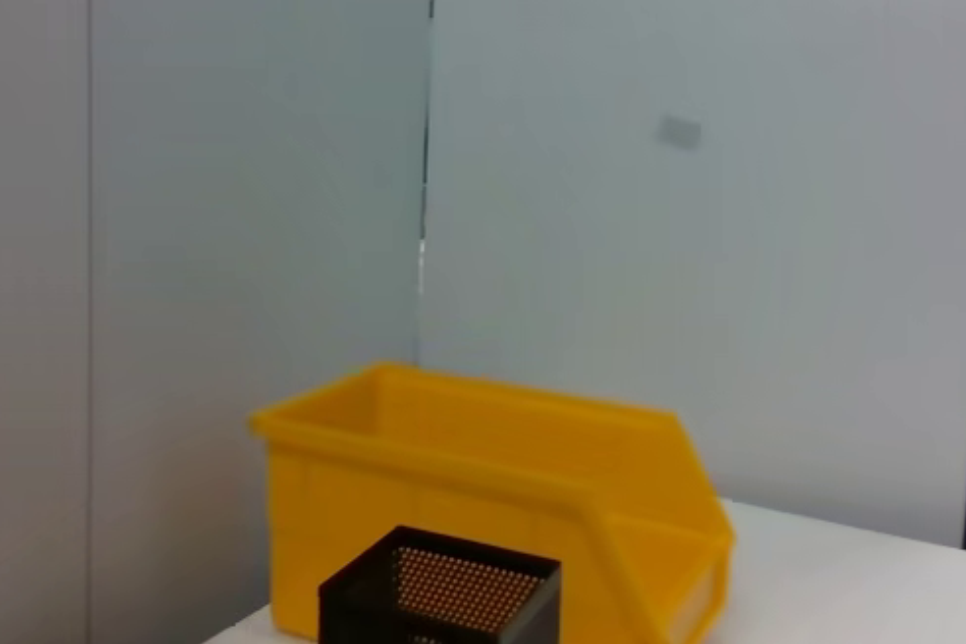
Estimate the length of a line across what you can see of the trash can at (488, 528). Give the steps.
Physical span ≈ 23.7 cm
Edge pixels: (267, 489), (729, 571)
Apparent span = √((729 - 267)² + (571 - 489)²) = 469 px
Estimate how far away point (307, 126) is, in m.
0.761
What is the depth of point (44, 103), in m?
0.553
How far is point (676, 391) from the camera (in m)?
0.878
